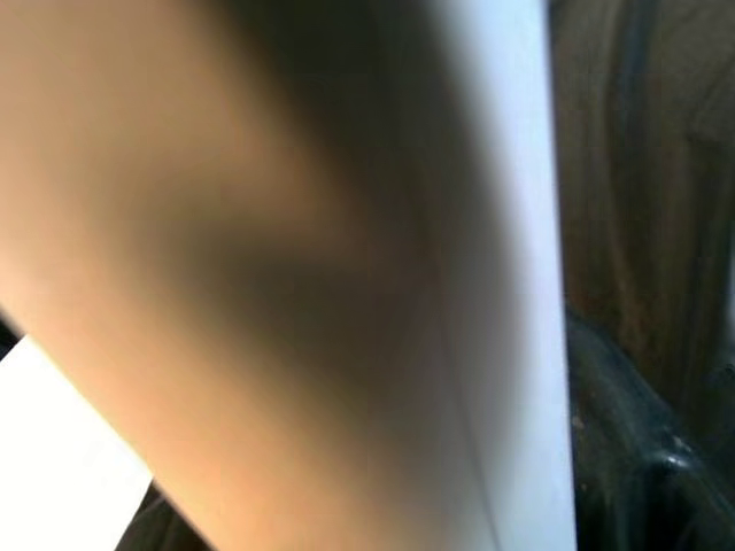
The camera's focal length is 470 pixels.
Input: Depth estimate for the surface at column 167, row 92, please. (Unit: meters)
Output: around 0.057 m
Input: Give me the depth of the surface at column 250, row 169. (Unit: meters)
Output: around 0.061 m
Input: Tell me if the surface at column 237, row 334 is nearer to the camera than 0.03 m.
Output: no
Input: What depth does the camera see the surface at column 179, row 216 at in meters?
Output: around 0.061 m
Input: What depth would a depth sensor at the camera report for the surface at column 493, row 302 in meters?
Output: around 0.078 m
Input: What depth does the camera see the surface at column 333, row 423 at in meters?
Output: around 0.066 m
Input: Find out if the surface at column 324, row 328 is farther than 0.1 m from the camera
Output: no
